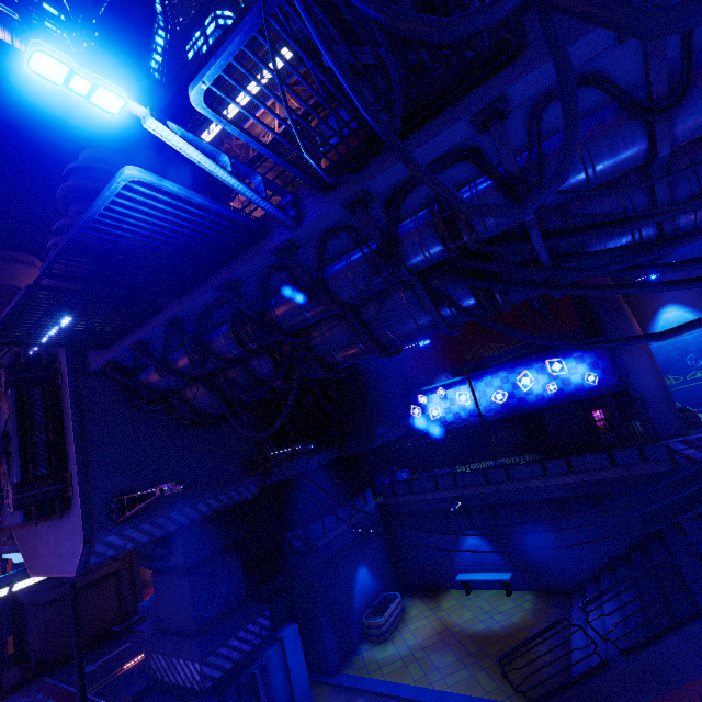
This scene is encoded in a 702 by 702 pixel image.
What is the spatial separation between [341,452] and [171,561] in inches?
415

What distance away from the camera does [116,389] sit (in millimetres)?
10008

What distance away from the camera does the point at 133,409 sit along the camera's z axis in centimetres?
1020

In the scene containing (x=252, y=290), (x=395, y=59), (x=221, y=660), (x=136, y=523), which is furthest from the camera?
(x=221, y=660)

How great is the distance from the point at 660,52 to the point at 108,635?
34.7 meters

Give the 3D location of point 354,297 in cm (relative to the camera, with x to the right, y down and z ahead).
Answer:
(7, -101, 664)

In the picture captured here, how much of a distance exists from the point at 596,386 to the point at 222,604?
2052cm

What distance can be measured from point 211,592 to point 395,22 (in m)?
14.3

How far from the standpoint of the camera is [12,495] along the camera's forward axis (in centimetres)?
816

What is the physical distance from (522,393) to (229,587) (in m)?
18.2

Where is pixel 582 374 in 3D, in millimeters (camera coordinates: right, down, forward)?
(13084, 1330, 19797)

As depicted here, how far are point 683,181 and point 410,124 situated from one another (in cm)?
378

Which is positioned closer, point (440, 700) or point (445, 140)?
point (445, 140)

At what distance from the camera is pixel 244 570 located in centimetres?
1375

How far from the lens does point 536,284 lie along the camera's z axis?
551 centimetres

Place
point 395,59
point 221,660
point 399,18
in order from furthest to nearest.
point 221,660 > point 395,59 > point 399,18

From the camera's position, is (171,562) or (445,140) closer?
(445,140)

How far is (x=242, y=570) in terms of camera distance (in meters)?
13.7

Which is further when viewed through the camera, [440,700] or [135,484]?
[440,700]

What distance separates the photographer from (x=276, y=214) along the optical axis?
17.3 feet

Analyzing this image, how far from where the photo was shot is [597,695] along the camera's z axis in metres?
8.71

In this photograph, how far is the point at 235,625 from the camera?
11344 millimetres

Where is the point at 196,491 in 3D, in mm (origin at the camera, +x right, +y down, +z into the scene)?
(-4799, 4389, 10930)
